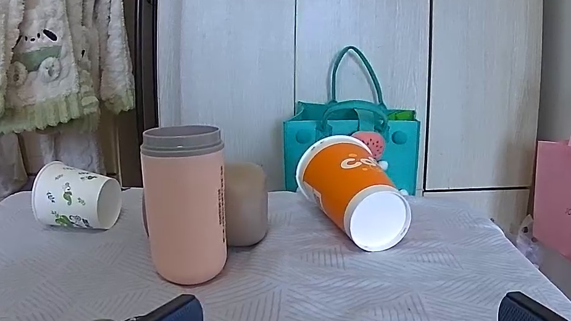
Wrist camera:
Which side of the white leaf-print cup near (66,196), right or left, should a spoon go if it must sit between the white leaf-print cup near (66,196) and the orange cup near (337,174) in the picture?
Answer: right
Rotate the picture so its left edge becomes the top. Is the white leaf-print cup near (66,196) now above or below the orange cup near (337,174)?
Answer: above
